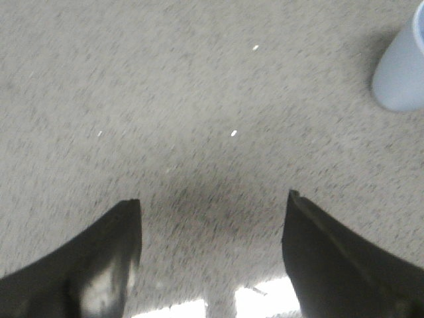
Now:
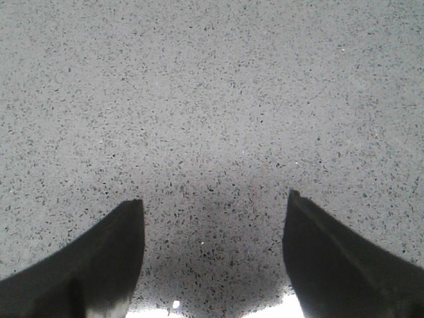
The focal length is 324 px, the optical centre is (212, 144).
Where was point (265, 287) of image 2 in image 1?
out of view
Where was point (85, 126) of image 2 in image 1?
hidden
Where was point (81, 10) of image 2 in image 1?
[55, 163]
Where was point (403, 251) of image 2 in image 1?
out of view
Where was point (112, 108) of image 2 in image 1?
hidden
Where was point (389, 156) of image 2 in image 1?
hidden
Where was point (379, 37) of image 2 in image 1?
[332, 157]
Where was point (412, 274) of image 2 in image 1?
on the gripper
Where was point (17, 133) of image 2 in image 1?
hidden
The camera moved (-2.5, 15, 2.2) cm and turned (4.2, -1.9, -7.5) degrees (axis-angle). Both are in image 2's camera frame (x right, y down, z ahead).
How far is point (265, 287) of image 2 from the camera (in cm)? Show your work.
Same point in image 1: out of view, so can't triangulate
Depth ~ 22.8 cm
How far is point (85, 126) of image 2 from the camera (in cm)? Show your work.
Same point in image 1: hidden, so can't triangulate
Depth ~ 27.1 cm
